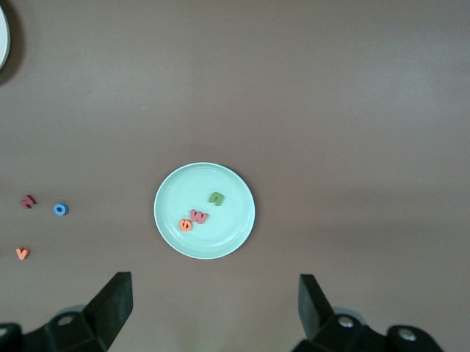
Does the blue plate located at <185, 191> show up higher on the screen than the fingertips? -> Yes.
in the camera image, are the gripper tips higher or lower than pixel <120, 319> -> The gripper tips are higher in the camera image.
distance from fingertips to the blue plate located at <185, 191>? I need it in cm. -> It measures 41.9 centimetres.
